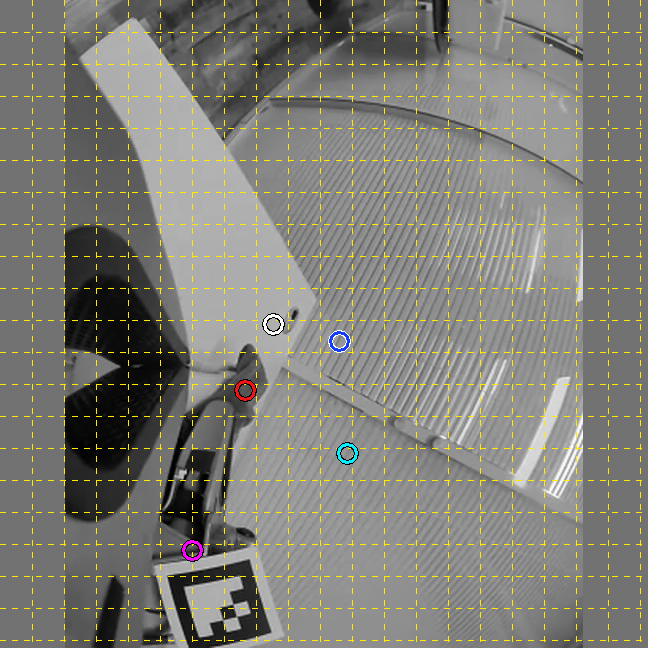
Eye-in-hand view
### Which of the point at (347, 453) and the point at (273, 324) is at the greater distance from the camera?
point at (347, 453)

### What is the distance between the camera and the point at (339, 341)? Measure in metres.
0.631

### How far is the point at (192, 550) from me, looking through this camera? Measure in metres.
0.090

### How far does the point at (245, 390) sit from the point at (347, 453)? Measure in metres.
0.443

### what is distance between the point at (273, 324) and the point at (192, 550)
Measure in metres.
0.415

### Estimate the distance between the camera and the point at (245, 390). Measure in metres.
0.232

